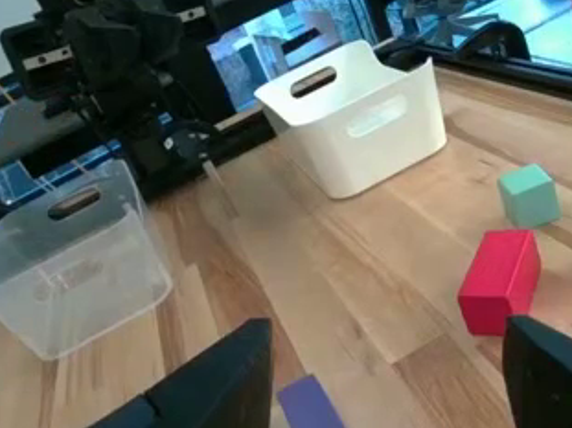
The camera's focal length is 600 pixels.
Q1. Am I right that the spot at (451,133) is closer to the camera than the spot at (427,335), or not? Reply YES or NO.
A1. NO

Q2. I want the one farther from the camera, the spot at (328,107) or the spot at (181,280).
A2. The spot at (328,107)

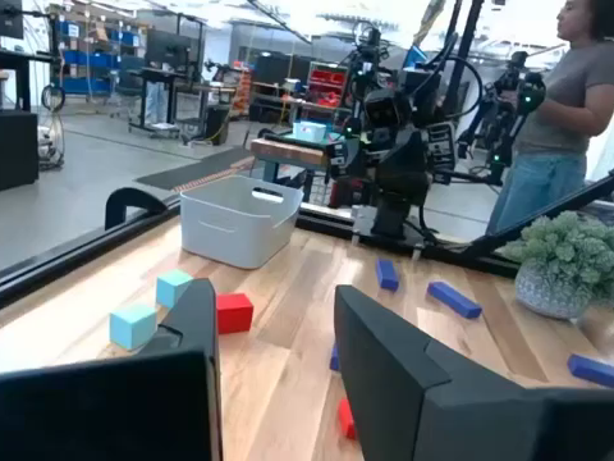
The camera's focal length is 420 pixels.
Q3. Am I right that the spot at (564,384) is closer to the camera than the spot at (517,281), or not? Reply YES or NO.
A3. YES

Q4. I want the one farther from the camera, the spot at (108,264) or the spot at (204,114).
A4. The spot at (204,114)

